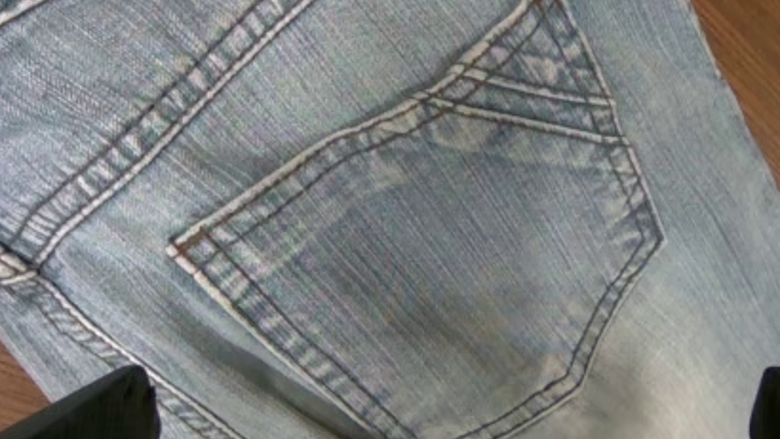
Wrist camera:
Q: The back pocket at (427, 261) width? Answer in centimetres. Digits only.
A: 14.4
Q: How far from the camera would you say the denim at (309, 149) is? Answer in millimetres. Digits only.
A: 196
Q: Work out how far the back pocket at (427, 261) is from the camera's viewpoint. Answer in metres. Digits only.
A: 0.221
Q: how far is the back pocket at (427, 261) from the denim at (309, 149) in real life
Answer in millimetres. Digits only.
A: 59
